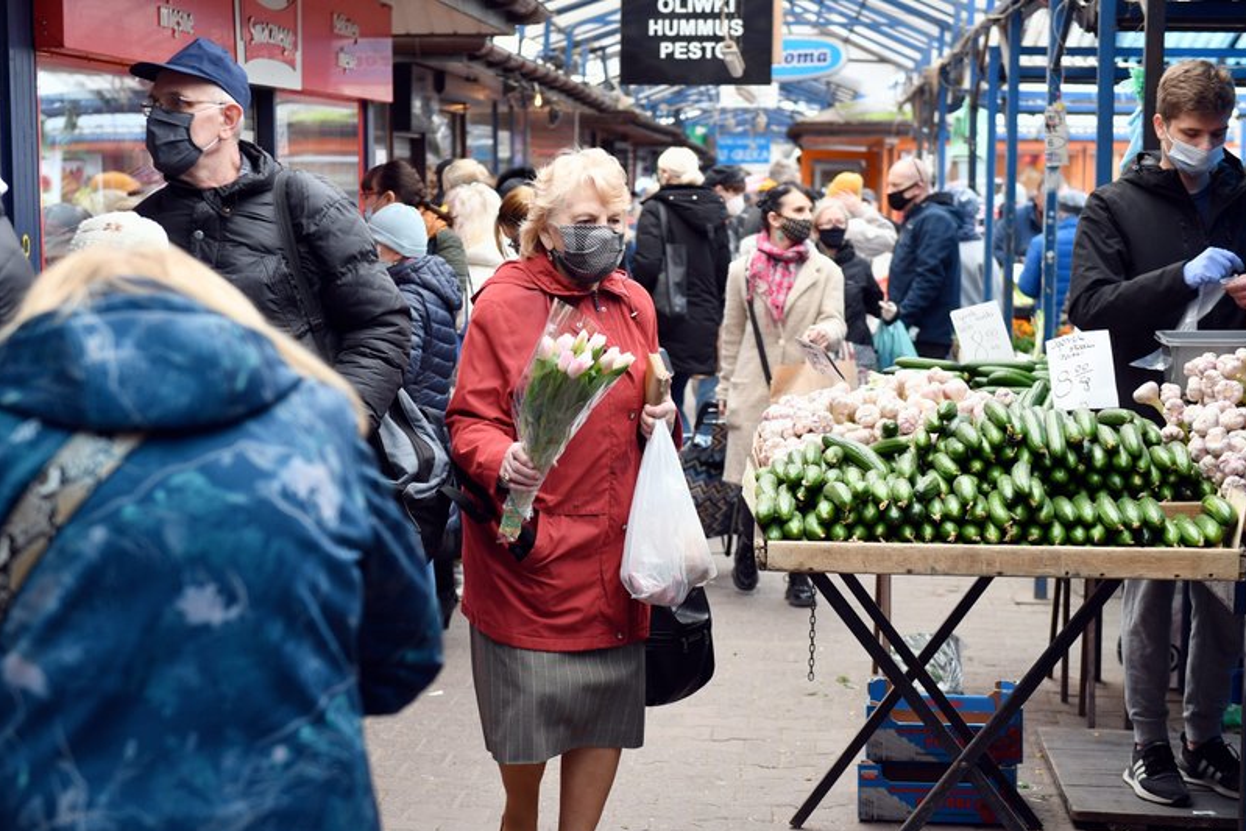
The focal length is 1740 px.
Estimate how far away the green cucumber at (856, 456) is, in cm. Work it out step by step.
Edges: (829, 434), (888, 472)
Physical span ≈ 17.6 cm
Span in the image = √((888 - 829)² + (472 - 434)²) = 70 px
Distance from the camera = focal length · physical span / span in the image = 1740 · 17.6 / 70 = 437.5 cm
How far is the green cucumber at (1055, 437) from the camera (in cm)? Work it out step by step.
Edges: (1051, 409), (1059, 460)
Physical span ≈ 13.0 cm
Span in the image = √((1059 - 1051)² + (460 - 409)²) = 52 px
Distance from the camera = focal length · physical span / span in the image = 1740 · 13.0 / 52 = 435.0 cm
